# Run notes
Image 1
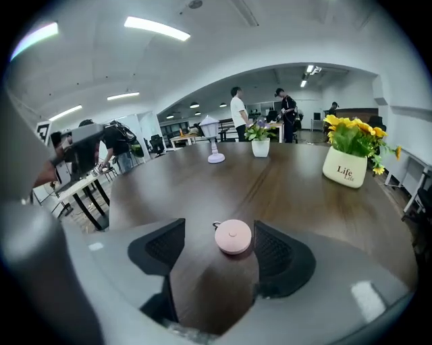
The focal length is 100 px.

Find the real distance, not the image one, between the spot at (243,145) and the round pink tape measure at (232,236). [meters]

Roughly 0.570m.

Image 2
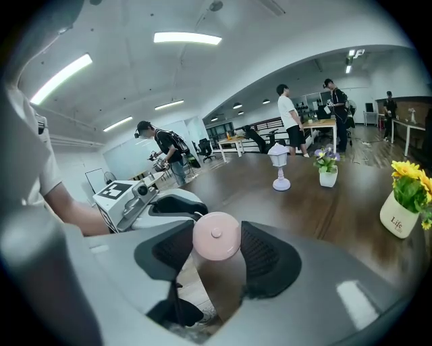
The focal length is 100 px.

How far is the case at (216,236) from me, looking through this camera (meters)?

I'd estimate 0.088m.

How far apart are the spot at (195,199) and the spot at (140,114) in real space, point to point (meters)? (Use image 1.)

5.461m or so.

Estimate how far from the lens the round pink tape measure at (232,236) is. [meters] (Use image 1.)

The camera is 0.116m from the round pink tape measure at (232,236).

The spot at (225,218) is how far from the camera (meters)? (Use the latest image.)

The depth is 0.099m.

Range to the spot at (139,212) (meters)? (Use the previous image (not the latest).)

Roughly 0.209m.

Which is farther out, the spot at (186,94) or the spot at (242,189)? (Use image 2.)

The spot at (186,94) is more distant.

